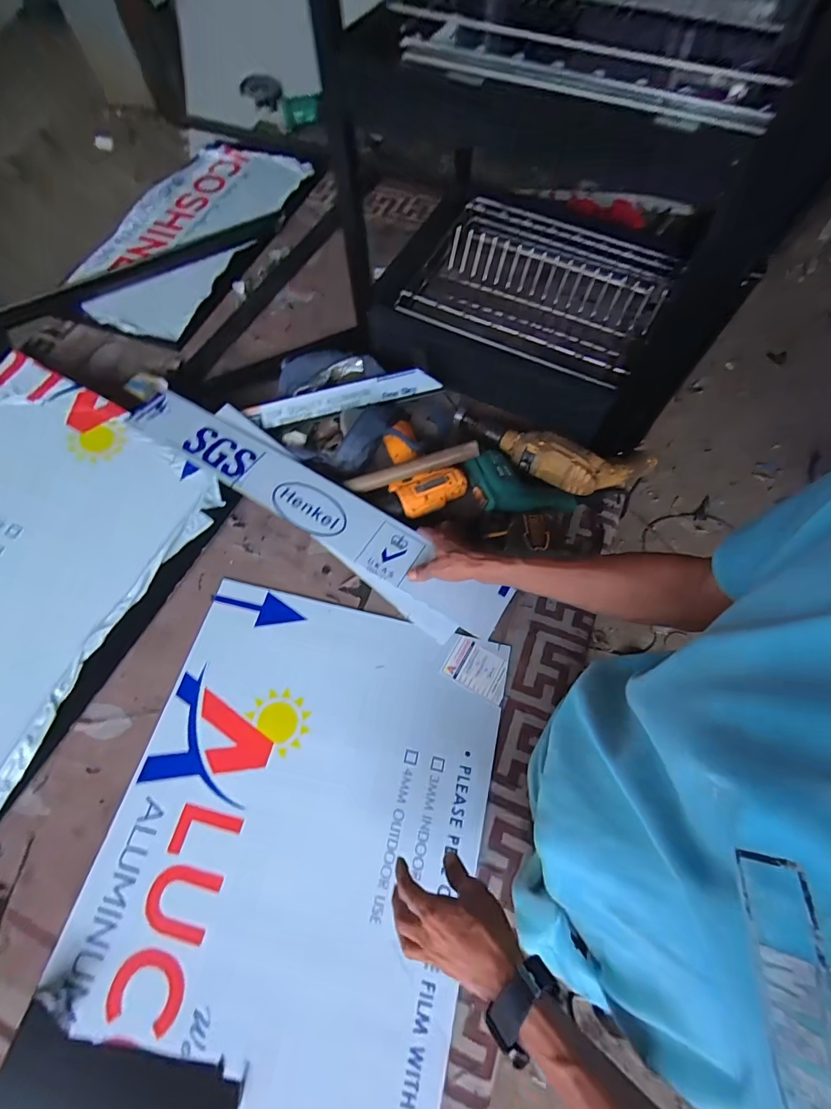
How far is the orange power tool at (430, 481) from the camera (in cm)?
71.0
